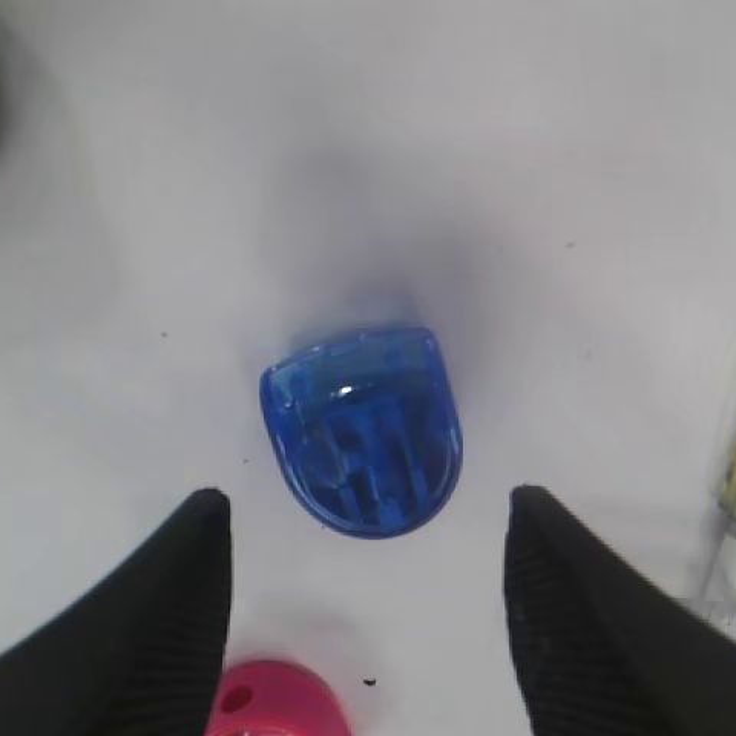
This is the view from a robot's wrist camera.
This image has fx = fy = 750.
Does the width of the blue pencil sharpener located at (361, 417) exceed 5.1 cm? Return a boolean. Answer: False
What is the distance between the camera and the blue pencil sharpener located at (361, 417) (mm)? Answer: 143 mm
